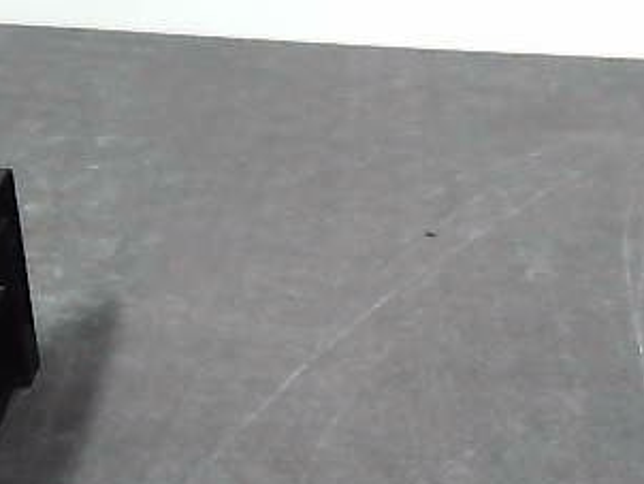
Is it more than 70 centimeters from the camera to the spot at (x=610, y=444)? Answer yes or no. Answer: no
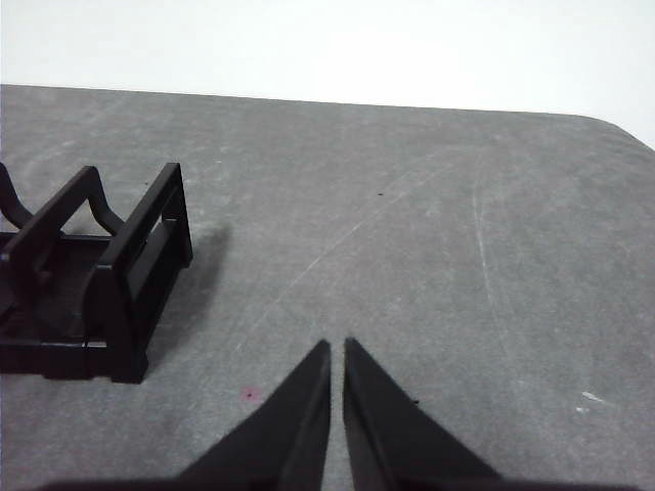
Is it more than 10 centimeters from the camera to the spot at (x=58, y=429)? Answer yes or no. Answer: yes
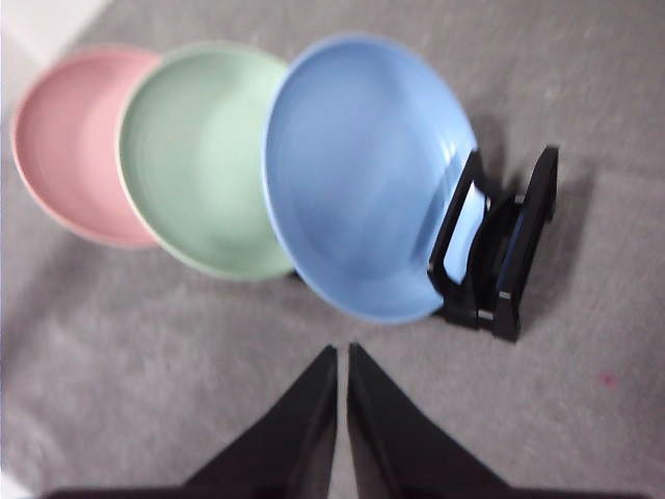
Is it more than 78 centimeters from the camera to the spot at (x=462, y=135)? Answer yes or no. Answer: no
